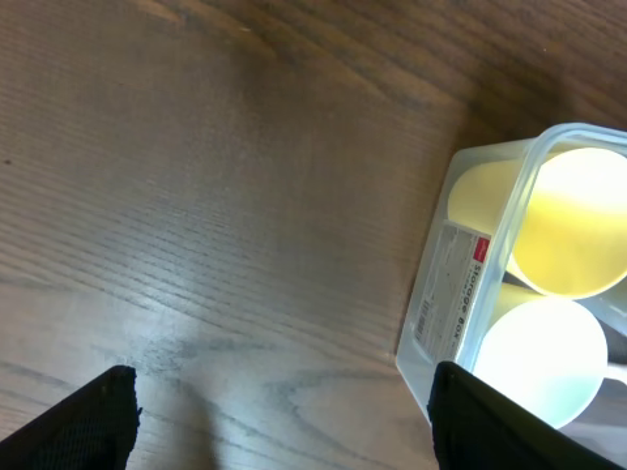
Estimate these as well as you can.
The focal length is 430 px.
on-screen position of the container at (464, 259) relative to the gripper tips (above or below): above
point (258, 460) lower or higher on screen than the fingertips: lower
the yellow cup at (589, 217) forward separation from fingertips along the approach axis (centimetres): 14.0
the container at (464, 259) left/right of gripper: right
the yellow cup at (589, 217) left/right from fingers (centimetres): right by 17.2
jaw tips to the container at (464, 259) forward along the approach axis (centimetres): 13.0
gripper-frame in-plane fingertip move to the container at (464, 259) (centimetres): right by 10.3 and down by 4.0
